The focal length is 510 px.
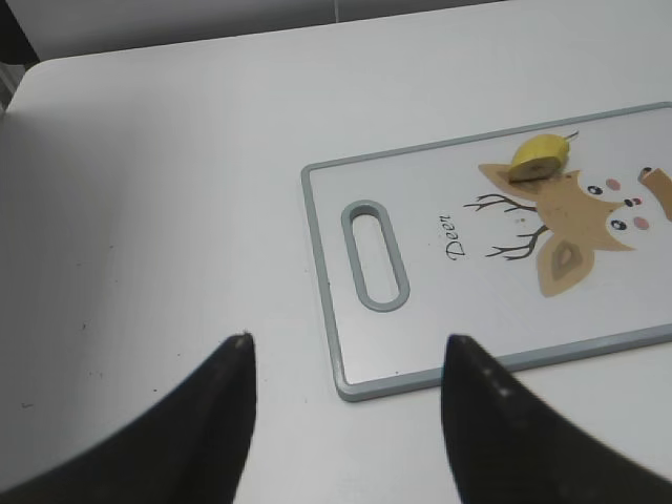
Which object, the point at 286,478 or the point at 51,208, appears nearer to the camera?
the point at 286,478

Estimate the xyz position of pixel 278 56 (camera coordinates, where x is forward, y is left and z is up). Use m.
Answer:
(0.605, 0.072, 0.210)

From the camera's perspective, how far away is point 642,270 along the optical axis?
0.389 m

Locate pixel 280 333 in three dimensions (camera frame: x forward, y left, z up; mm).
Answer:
(377, 43, -71)

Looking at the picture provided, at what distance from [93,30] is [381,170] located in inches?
17.48

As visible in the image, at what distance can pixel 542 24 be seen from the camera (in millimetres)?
617

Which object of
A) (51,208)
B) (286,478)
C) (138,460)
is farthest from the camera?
(51,208)

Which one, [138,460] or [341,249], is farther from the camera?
[341,249]

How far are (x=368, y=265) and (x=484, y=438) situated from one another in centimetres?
31.9

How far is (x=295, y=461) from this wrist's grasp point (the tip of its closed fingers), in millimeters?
230

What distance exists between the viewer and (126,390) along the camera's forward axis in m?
0.356

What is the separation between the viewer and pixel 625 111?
1.635ft

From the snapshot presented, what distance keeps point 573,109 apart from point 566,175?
10.1cm

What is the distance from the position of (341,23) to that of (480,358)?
61.4cm

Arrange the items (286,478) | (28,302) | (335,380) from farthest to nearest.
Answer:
(28,302) > (335,380) > (286,478)

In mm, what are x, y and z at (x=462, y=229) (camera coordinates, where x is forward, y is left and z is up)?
(423, -101, 5)

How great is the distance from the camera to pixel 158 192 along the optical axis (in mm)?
473

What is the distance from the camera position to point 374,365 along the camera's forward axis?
0.353 metres

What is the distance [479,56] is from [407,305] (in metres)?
0.341

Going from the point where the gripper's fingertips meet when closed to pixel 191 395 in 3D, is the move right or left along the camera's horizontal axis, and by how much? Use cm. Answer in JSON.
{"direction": "left", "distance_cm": 2.8}

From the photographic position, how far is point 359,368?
13.88 inches

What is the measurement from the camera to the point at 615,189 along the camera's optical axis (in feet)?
1.438

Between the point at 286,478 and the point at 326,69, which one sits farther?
the point at 326,69

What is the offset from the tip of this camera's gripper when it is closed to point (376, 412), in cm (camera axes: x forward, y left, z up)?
(21.7, -2.2, -8.3)

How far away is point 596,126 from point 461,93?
0.134 m

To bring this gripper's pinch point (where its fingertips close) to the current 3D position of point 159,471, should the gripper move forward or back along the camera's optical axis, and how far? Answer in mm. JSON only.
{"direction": "back", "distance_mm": 53}

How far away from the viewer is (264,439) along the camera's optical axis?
0.331 meters
